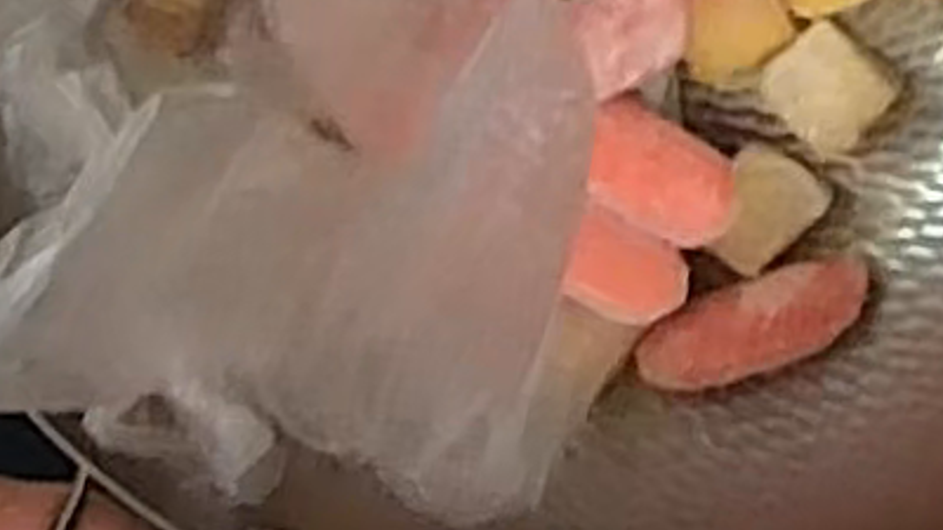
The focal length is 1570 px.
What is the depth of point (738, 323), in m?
0.324
